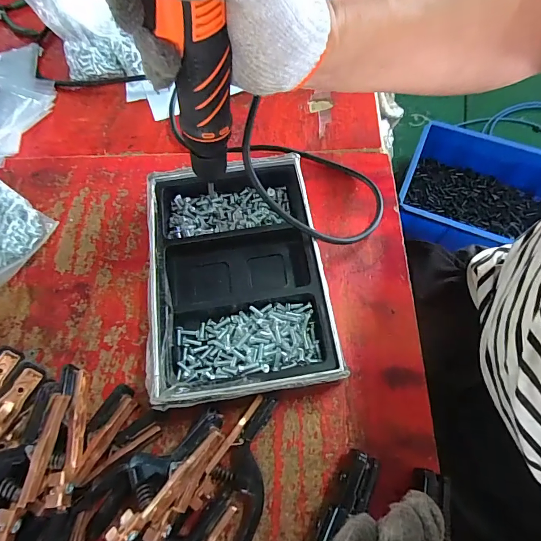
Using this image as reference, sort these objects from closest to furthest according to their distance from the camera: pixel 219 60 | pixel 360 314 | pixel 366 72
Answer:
pixel 219 60 < pixel 366 72 < pixel 360 314

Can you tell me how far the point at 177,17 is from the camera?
8.52 inches

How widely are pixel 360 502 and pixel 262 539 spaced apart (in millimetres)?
81

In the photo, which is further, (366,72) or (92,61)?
(92,61)

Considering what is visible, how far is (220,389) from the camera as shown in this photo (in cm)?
29.4

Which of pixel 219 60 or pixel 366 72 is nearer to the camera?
pixel 219 60

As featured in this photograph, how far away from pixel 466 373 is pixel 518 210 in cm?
103.7

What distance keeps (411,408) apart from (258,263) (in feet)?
0.619

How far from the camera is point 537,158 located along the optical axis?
3.784 feet

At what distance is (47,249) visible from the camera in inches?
15.67

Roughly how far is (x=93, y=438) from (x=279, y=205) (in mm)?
265

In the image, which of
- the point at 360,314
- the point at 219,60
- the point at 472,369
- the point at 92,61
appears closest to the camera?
the point at 219,60

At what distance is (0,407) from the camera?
11.43 inches

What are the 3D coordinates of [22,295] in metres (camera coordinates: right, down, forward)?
(-0.246, 0.025, 0.378)

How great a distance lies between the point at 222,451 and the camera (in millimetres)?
299

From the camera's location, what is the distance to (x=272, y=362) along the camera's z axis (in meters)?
0.318

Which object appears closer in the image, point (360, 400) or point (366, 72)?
point (366, 72)

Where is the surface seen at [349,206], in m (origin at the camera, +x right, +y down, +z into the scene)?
(0.085, -0.070, 0.413)

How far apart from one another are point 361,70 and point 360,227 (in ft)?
0.525

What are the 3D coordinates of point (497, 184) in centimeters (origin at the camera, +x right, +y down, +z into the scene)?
(73.9, -28.0, 124.5)

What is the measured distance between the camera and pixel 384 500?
0.949 feet

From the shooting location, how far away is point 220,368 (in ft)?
1.066

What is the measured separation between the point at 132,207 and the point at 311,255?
0.205m
